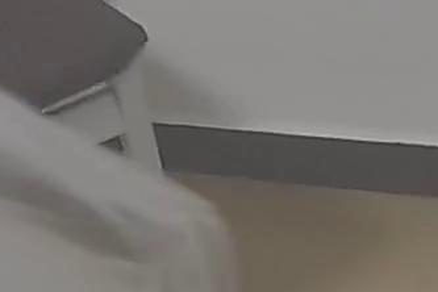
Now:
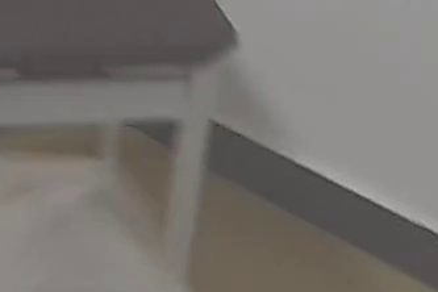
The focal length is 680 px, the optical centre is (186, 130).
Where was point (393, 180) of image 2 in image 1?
[350, 110]
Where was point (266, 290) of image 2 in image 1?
[271, 261]
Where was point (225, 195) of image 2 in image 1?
[194, 187]
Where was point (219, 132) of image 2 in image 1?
[163, 131]
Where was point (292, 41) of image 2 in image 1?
[203, 17]
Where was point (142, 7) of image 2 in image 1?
[43, 38]
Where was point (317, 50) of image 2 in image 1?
[230, 16]
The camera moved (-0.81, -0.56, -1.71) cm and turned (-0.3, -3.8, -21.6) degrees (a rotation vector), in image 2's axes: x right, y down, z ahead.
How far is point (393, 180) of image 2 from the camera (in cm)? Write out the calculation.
Match in image 1: (350, 110)
Lens distortion: too large to triangulate
Estimated depth: about 94.7 cm
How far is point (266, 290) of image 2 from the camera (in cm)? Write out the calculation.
Match in image 1: (271, 261)
Lens distortion: small
Corrected for the turn = (271, 261) rotated by (0.3, 3.8, 21.6) degrees = (262, 289)
Shift in x = 262 - 266 = -4 px, too small to triangulate
Estimated depth: about 94.3 cm
